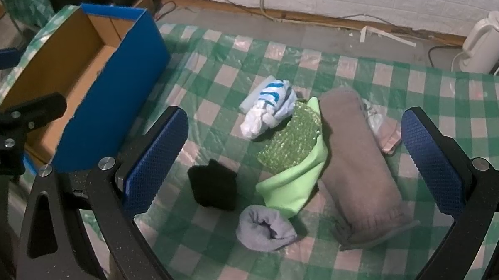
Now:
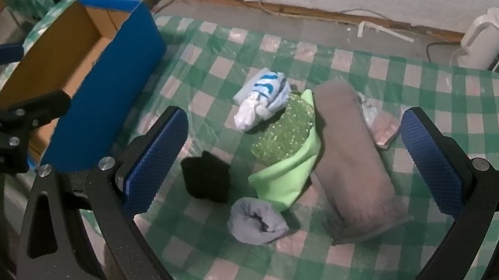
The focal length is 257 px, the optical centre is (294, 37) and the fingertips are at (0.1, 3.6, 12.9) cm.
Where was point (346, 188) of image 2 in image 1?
[352, 194]
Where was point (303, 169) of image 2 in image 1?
[310, 176]
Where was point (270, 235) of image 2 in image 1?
[278, 242]
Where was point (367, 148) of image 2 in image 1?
[372, 154]
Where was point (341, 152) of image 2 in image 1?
[347, 159]
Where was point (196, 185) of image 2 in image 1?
[204, 193]
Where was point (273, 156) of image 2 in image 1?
[280, 164]
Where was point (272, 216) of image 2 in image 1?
[281, 224]
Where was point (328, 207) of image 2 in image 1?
[336, 213]
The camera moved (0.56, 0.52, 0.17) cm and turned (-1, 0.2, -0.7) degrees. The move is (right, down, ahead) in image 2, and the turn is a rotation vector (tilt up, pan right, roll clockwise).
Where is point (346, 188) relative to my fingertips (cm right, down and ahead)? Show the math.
Match in image 1: (352, 194)
Lens distortion: too large to triangulate
Depth ~ 22.5 cm
Right of the camera ~ 5.3 cm
Down from the camera ~ 15.4 cm
Offset = (right, down, depth) - fingertips = (5.3, 15.4, 22.5) - (0.1, 3.6, 12.9) = (5.2, 11.8, 9.6) cm
Would the fingertips close on that exact spot? no
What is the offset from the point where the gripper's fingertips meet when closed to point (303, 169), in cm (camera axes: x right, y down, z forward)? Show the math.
Match in image 1: (310, 176)
Lens distortion: too large to triangulate
Depth ~ 26.4 cm
Right of the camera ~ 1.0 cm
Down from the camera ~ 14.9 cm
Offset = (right, down, depth) - fingertips = (1.0, 14.9, 26.4) - (0.1, 3.6, 12.9) = (0.9, 11.3, 13.5) cm
Would the fingertips close on that exact spot? no
